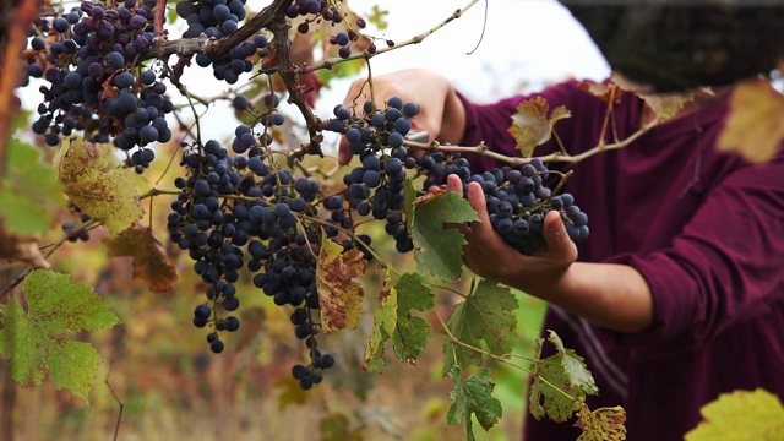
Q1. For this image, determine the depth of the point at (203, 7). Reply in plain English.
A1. From where the picture was taken, the point at (203, 7) is about 115.2 centimetres away.

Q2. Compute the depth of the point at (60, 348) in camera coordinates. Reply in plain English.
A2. The point at (60, 348) is at a depth of 113.7 centimetres.

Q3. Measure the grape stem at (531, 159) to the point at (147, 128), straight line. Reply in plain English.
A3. As the crow flies, the grape stem at (531, 159) to the point at (147, 128) is 33.3 centimetres.

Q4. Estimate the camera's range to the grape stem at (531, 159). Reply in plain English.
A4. The z-distance from the camera to the grape stem at (531, 159) is 125.4 centimetres.

